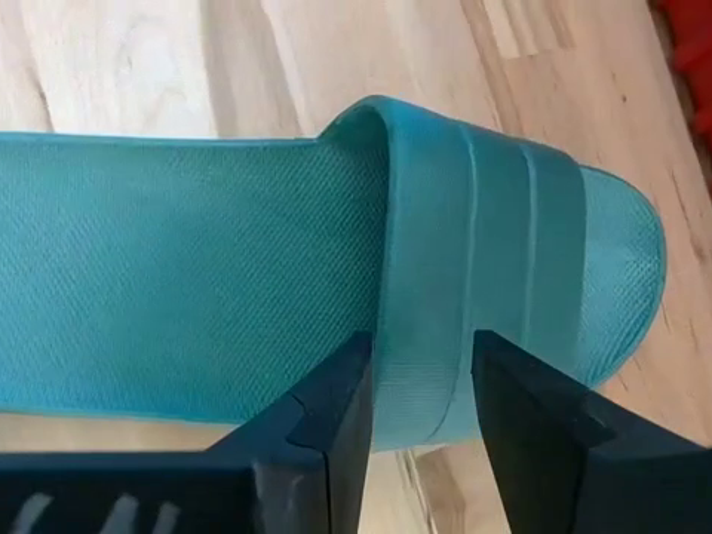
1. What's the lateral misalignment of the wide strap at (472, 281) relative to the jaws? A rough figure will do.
The left-right offset of the wide strap at (472, 281) with respect to the end effector is 13 millimeters to the right.
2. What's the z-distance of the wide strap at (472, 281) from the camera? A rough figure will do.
The wide strap at (472, 281) has a depth from the camera of 125 millimeters.
